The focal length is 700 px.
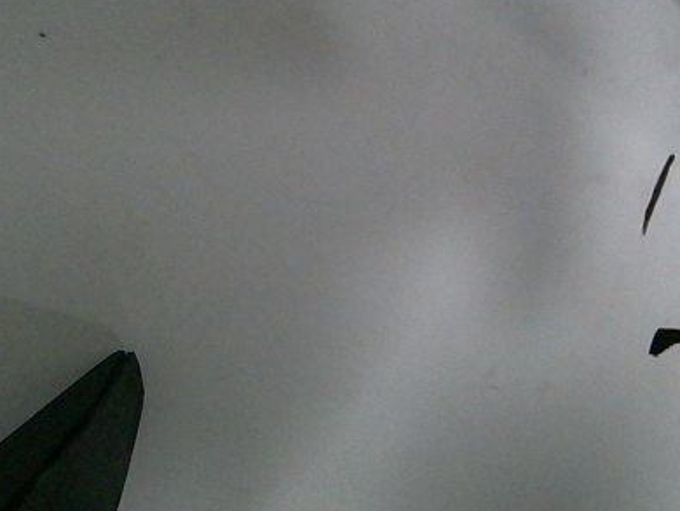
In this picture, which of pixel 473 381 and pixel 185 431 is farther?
pixel 473 381

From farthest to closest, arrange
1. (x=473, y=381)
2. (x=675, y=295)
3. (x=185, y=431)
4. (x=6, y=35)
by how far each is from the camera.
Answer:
1. (x=675, y=295)
2. (x=473, y=381)
3. (x=185, y=431)
4. (x=6, y=35)

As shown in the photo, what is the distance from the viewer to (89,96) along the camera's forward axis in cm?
9.2

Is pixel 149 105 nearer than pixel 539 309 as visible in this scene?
Yes

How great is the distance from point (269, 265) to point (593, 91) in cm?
8.8

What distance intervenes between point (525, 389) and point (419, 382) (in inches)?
1.31

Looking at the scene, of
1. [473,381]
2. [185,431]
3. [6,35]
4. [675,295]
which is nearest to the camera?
[6,35]

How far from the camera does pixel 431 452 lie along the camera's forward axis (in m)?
0.142

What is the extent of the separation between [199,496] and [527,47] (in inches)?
4.08

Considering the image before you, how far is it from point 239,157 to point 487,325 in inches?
2.65

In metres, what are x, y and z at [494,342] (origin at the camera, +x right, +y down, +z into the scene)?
(0.033, 0.018, 0.148)

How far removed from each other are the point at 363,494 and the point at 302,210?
56mm

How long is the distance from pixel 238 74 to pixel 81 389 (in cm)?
5.0

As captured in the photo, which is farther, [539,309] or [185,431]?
[539,309]

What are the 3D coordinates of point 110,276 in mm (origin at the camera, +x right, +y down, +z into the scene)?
(-32, 3, 98)

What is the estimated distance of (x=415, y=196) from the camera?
0.128 metres

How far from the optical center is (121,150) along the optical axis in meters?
0.096

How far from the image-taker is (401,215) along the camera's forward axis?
5.01 inches

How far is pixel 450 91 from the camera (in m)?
0.129

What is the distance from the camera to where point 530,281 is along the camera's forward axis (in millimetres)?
152

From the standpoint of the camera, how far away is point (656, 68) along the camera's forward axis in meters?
0.166

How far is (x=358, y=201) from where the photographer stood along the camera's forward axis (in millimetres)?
121

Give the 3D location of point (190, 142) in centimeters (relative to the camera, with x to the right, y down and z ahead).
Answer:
(-2.2, -1.7, 10.1)
